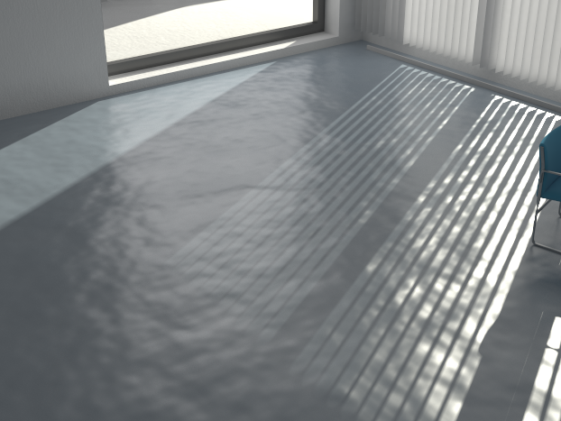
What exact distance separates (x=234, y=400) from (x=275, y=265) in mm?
1276

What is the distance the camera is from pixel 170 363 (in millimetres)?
4198

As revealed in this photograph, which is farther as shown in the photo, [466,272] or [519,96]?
[519,96]

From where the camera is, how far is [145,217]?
5635 mm

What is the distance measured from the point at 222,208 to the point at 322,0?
14.9 feet

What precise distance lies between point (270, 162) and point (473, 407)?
3.07 meters

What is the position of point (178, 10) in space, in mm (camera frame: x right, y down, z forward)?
(-1082, -2117, 8397)

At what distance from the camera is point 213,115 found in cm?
741

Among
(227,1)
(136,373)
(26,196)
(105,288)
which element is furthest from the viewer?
(227,1)

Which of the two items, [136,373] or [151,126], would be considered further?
[151,126]

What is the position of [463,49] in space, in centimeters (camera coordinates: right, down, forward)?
(192, -169, 834)

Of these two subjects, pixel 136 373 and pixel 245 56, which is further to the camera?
pixel 245 56

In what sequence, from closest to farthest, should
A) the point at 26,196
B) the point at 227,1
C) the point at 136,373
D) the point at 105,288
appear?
1. the point at 136,373
2. the point at 105,288
3. the point at 26,196
4. the point at 227,1

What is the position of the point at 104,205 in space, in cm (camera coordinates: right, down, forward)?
(-128, -3, 579)

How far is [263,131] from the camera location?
7.07 m

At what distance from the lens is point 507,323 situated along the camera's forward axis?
4.51 meters

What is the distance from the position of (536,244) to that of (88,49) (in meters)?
4.57

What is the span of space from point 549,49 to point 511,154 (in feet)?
5.19

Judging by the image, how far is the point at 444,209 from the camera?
18.8 feet

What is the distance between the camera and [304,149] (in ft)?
22.0

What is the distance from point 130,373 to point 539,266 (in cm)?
262

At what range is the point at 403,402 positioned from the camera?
393 cm

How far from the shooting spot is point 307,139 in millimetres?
6903
